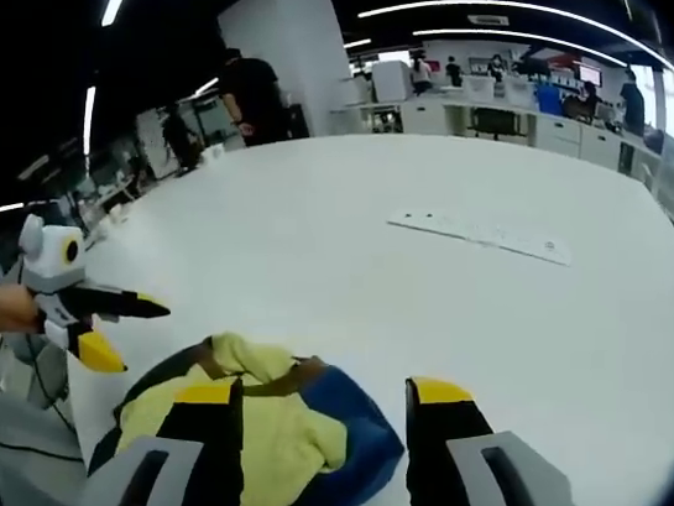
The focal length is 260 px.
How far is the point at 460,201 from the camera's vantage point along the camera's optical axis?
42.0 centimetres

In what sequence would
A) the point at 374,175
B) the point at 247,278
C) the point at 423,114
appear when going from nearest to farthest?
the point at 247,278
the point at 374,175
the point at 423,114

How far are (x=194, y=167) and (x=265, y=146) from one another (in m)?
0.503

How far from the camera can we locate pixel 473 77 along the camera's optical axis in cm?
151.1

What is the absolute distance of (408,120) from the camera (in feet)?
6.550

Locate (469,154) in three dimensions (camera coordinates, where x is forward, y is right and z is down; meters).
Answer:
(0.611, 0.359, -0.271)

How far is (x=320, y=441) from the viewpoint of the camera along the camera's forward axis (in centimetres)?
12.7

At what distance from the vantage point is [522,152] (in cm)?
58.3

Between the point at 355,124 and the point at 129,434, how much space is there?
343.2cm

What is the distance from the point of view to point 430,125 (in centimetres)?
191.7

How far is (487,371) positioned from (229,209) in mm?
631

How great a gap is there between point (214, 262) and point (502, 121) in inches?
122.88

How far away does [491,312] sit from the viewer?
0.763ft

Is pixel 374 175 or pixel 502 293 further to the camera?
pixel 374 175

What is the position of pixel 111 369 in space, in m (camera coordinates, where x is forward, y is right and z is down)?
(0.133, -0.176, 0.089)

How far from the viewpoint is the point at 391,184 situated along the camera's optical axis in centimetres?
52.3

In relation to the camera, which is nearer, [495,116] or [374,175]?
[374,175]

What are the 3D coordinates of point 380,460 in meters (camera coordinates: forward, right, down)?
(0.128, 0.030, 0.133)

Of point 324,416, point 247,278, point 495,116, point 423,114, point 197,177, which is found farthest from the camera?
point 495,116

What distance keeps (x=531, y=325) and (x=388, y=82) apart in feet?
7.734

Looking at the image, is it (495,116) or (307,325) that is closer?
(307,325)

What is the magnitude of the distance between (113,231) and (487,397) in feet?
4.562

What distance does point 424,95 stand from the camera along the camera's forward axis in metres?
2.165
